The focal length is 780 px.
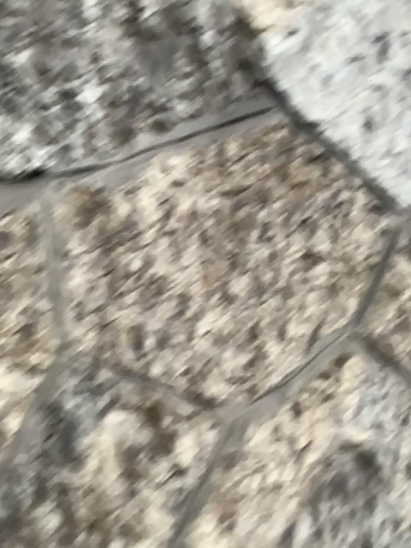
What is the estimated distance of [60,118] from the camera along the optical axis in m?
0.93

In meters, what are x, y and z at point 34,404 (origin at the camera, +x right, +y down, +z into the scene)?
(-0.21, 0.16, 0.99)

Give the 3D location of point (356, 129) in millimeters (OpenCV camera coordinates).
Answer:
(205, -194, 1041)

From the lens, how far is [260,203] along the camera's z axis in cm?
102

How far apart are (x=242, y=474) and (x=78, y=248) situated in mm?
380

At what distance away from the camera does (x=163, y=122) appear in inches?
38.4

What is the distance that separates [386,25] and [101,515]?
75 cm

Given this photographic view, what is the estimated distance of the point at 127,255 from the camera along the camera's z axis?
3.23 ft

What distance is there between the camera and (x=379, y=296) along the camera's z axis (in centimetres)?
109

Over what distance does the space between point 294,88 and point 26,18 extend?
0.35m

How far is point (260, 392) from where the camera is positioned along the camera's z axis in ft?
3.49

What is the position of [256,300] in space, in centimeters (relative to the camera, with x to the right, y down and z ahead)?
(7, 3, 104)

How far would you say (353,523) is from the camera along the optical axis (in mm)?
1150

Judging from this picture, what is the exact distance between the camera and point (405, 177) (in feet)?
3.52

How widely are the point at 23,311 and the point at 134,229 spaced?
169 millimetres

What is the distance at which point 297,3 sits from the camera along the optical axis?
0.99 meters

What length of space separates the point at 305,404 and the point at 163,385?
202mm
